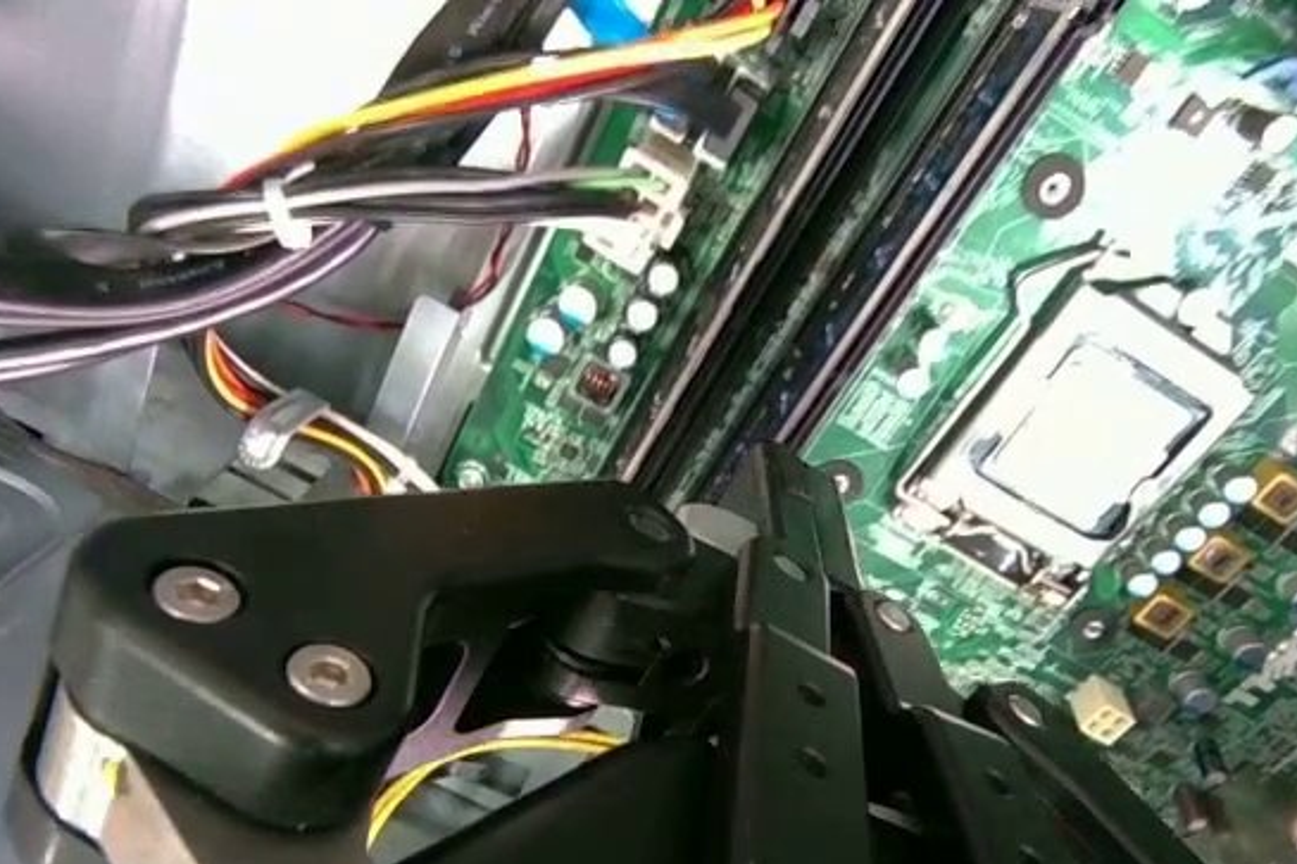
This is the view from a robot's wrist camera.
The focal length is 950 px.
To fit around the processor socket, the fingers should spread 5.5cm.
